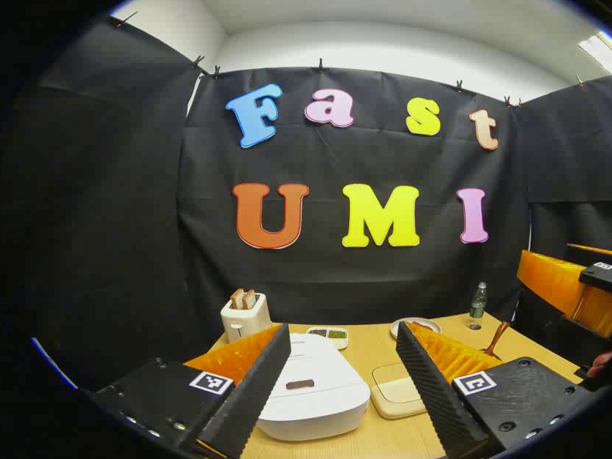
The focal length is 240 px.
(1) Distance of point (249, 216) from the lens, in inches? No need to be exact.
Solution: Roughly 38 in
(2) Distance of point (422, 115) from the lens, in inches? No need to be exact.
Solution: Roughly 34 in
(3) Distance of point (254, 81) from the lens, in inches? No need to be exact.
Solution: Roughly 36 in
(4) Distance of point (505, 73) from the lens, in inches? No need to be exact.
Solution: Roughly 30 in
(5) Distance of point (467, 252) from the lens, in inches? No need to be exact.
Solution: Roughly 33 in
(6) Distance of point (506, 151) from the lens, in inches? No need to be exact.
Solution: Roughly 30 in
